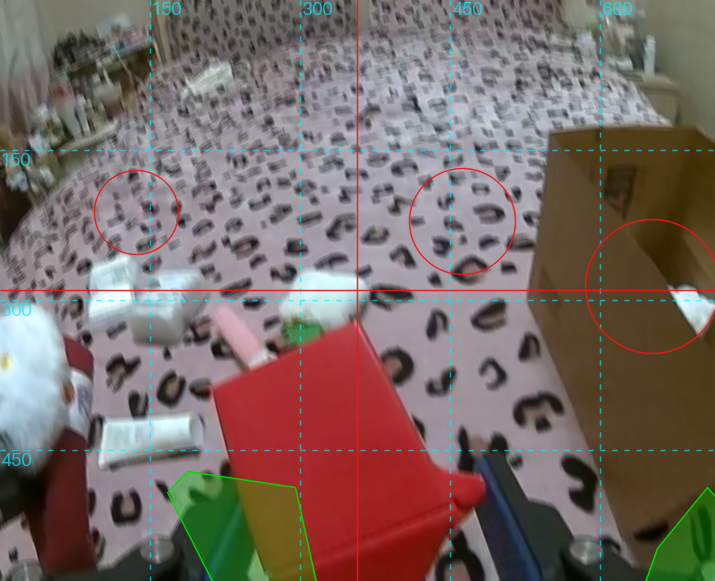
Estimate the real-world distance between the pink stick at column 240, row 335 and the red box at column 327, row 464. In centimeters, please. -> approx. 32.2 centimetres
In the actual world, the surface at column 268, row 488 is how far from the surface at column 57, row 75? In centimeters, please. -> approx. 227.2 centimetres
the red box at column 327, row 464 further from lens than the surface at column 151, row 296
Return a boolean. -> false
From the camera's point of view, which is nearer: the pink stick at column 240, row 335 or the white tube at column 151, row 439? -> the white tube
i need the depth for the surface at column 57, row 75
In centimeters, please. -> approx. 160.6 centimetres
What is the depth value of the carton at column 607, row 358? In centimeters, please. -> approx. 25.0 centimetres
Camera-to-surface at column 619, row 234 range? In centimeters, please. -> approx. 21.2 centimetres
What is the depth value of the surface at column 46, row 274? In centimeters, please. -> approx. 59.5 centimetres
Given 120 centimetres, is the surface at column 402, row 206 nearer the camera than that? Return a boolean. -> true
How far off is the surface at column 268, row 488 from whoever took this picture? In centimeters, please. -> approx. 8.4 centimetres
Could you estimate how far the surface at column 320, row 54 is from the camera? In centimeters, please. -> approx. 130.7 centimetres
